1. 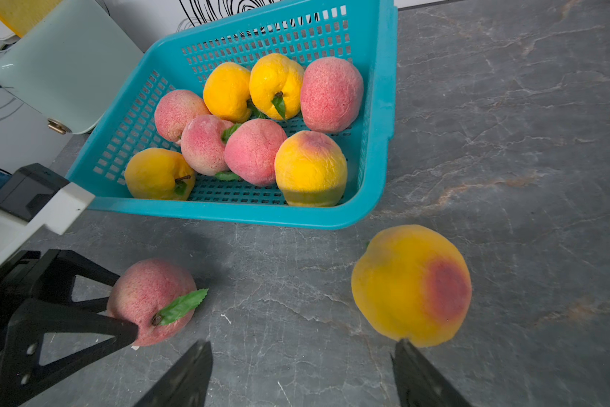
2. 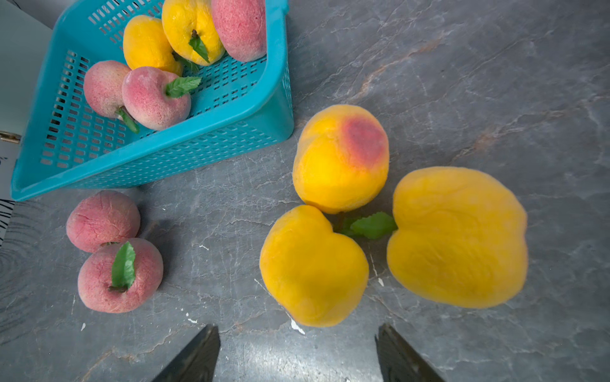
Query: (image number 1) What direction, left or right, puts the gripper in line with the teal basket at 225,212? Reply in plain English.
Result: The teal basket at 225,212? left.
